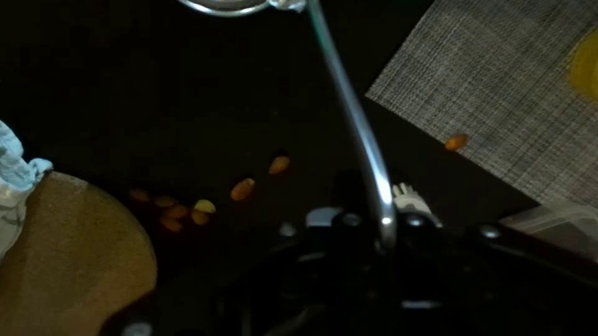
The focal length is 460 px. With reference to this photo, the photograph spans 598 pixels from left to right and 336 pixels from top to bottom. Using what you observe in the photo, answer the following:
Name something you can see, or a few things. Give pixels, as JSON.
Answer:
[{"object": "silver spoon", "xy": [347, 91]}]

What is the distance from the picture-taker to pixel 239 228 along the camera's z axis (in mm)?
381

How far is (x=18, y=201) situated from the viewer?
0.991 ft

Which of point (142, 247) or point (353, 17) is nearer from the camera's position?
point (353, 17)

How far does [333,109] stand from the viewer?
1.107 feet

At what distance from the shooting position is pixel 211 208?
0.37 m

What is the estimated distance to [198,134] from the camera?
1.095 feet

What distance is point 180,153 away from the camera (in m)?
0.34

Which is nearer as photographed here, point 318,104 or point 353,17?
point 353,17

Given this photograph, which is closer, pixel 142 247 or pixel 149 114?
pixel 149 114

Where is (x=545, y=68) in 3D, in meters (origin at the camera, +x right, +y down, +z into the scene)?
(0.178, -0.073, 0.341)

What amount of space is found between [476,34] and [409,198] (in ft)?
0.41

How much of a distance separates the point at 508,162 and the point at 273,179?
0.624ft

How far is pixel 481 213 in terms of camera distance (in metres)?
0.40

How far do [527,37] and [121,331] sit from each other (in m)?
0.33

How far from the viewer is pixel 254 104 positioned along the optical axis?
328 millimetres

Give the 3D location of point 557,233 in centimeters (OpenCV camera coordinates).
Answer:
(21.4, 5.4, 39.5)

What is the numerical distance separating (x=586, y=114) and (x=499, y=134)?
0.221 ft
